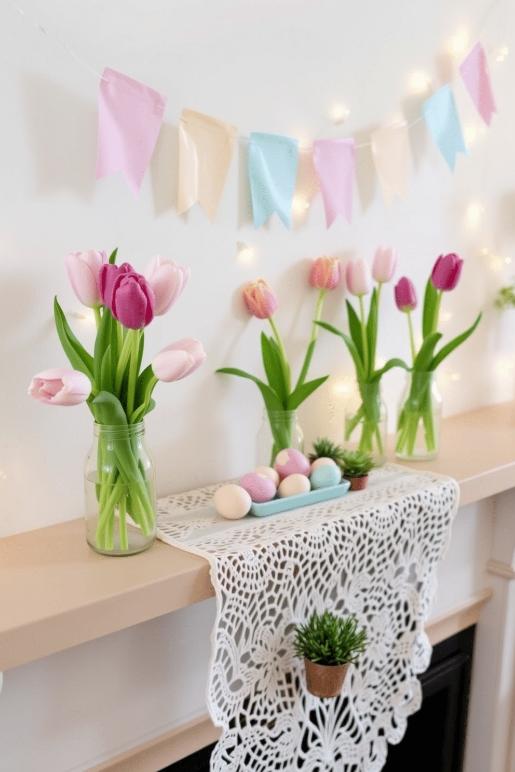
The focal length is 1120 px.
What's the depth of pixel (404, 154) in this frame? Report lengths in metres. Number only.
1.87

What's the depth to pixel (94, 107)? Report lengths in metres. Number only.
1.47

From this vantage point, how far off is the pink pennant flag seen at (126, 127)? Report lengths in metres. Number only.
1.49

